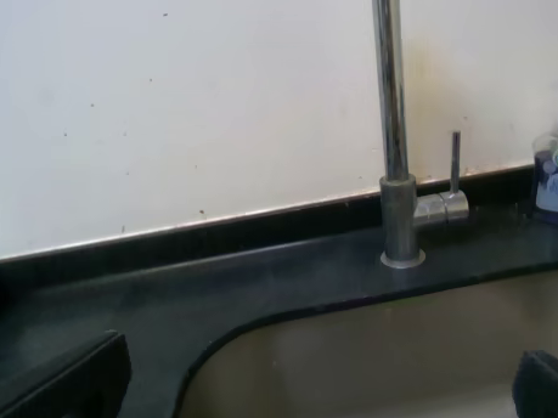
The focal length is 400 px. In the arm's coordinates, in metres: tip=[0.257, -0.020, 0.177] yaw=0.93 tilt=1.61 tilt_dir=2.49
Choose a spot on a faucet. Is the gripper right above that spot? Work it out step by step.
Faucet: at (390, 146)
Going straight down, the gripper lands: below the picture
Gap right in the picture ≈ 0.056 m
Gap up in the picture ≈ 0.329 m
Picture right, in the arm's axes = (cos(yaw), sin(yaw)) = (cos(0.93), sin(0.93)) = (0.598, 0.802)
Picture up, in the arm's axes = (-sin(yaw), cos(yaw)) = (-0.802, 0.598)
Move = gap right × picture right + gap up × picture up = 0.056 × (0.598, 0.802) + 0.329 × (-0.802, 0.598) = (-0.230, 0.242) m
Goal = tip + move = (0.257, -0.020) + (-0.230, 0.242) = (0.027, 0.222) m
Distance to move = √((-0.230)² + 0.242²) = 0.334 m
Lined up (within 0.02 m)? 0.334 ≥ 0.02, so no
